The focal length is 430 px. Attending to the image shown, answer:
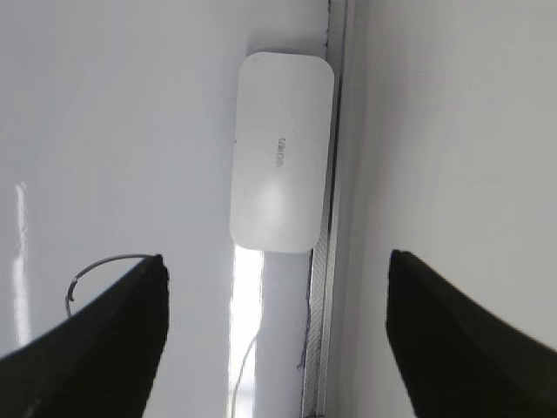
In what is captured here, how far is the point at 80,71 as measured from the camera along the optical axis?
0.30m

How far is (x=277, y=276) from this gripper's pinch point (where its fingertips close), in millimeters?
196

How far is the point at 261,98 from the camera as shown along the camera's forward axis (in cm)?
29.7

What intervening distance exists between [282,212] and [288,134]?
0.181 ft

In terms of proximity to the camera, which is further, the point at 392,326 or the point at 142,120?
the point at 142,120

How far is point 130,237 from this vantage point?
315 mm

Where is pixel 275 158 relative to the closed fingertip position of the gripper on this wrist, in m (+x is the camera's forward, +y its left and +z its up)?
(0.181, 0.002, 0.050)

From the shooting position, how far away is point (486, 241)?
316 mm

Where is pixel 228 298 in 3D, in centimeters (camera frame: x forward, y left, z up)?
(31.6, 3.8, -7.8)

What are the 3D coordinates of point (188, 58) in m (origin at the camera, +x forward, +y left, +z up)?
(0.300, 0.064, 0.094)

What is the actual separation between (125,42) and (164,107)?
52mm

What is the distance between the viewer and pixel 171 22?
0.30 m

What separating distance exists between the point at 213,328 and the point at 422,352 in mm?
245

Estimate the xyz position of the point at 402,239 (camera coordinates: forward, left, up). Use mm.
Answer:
(317, -91, -35)

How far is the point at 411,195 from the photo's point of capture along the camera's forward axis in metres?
0.31

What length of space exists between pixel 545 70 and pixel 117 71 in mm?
301

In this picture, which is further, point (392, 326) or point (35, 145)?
point (35, 145)

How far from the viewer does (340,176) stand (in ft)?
1.02

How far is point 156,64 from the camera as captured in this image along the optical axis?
0.30 meters

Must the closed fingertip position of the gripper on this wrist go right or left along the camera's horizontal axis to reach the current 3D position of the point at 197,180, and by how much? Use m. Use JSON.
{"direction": "left", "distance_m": 0.059}

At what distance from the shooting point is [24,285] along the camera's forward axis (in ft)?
1.05

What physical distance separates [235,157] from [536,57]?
22.3cm

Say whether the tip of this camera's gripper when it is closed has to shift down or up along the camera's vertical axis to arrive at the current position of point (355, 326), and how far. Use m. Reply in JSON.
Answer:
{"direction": "down", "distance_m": 0.076}

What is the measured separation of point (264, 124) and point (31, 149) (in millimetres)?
169

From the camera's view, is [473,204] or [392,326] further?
[473,204]
